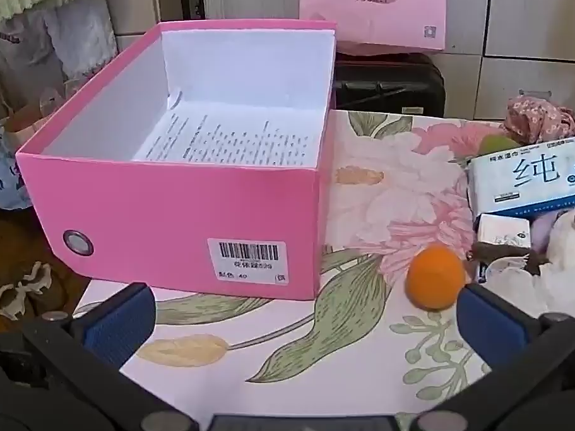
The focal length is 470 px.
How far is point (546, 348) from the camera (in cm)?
7.6
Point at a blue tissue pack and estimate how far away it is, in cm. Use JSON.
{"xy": [538, 175], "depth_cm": 36.2}
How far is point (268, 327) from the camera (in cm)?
29.6
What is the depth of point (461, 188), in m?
0.42
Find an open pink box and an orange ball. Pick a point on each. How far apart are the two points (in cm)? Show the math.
Open pink box: pixel (176, 218), depth ≈ 27.5 cm
Orange ball: pixel (436, 276), depth ≈ 29.1 cm
Difference in the image plane ≈ 16.6 cm
Depth difference = 29.1 - 27.5 = 1.6 cm
Total distance = √(difference in the image plane² + depth difference²) = √(16.6² + 1.6²) = 16.7 cm
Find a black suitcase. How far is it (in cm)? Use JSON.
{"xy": [391, 84], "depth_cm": 93.1}
